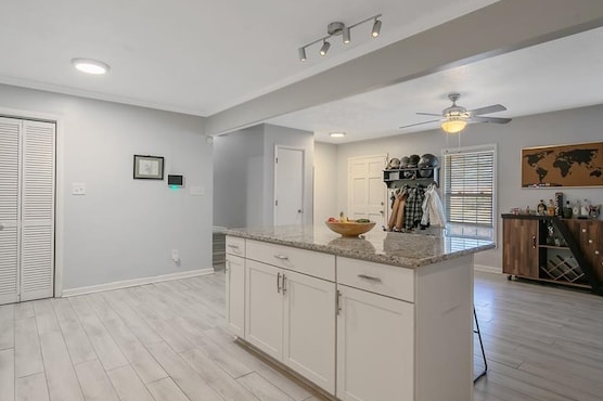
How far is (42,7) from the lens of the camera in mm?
2225

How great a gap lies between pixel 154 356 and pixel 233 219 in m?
4.15

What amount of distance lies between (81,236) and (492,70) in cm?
480

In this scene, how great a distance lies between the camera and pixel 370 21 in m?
2.46

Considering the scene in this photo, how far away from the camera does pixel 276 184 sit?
5707 mm

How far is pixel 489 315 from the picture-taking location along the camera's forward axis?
361cm

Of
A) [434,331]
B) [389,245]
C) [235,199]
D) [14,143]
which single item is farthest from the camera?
[235,199]

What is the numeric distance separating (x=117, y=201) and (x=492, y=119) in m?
4.69

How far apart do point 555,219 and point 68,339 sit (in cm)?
571

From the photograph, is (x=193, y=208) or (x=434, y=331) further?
(x=193, y=208)

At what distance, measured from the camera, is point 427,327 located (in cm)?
164

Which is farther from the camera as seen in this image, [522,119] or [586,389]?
[522,119]

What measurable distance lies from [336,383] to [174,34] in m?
2.68

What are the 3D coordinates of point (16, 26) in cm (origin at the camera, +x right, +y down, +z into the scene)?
(-211, -129, 247)

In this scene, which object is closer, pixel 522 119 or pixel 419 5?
pixel 419 5

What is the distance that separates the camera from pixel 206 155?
17.0ft

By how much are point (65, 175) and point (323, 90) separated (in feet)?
10.4

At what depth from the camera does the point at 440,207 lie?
588cm

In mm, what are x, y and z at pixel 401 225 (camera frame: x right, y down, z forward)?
(1769, 454, 6213)

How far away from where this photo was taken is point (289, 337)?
7.34ft

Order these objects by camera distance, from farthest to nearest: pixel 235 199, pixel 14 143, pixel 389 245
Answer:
pixel 235 199 → pixel 14 143 → pixel 389 245

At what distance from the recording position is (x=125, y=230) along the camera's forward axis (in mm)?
4397

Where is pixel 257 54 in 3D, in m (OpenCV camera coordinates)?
(-0.39, -1.28, 3.02)
